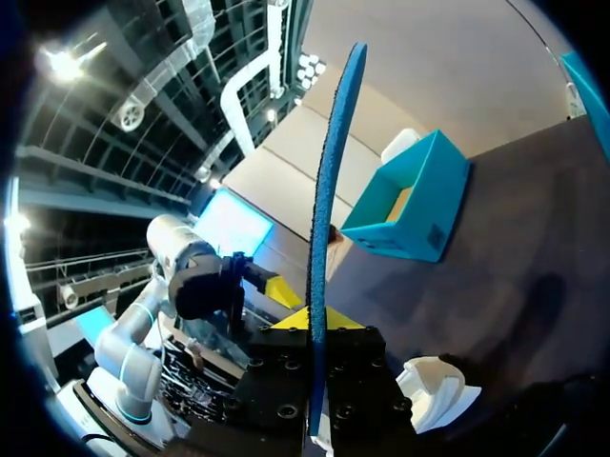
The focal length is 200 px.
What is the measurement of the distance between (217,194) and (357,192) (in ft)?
5.02

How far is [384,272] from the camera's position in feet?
1.81

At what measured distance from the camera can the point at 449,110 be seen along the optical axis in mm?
1021

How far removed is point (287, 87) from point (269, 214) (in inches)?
216.65

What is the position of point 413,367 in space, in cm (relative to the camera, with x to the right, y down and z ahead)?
(9.7, 13.8, 15.6)

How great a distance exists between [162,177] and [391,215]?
5.78 meters

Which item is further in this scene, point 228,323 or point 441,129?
point 441,129

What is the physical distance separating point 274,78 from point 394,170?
18.450ft

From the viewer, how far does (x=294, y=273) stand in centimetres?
193.1

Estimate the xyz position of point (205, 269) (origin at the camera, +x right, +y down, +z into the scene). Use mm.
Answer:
(-152, 48, 235)

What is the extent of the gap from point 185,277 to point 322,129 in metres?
2.43

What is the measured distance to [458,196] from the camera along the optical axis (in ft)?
1.28

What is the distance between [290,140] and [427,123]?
1.51 metres

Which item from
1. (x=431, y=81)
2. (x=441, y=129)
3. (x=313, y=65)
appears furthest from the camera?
(x=313, y=65)

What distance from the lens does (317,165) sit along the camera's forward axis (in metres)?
2.21

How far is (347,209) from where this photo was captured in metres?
2.24

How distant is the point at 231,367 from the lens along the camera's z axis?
81.05 inches

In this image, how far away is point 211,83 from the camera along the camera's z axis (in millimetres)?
3146

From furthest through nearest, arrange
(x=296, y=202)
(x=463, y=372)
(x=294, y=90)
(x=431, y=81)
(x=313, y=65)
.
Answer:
(x=294, y=90)
(x=313, y=65)
(x=296, y=202)
(x=431, y=81)
(x=463, y=372)

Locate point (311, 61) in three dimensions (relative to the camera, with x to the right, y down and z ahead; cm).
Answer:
(-20.5, -466.8, 392.3)

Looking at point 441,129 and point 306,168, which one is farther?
point 306,168

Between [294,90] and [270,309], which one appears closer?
[270,309]

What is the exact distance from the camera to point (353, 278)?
71.3 centimetres
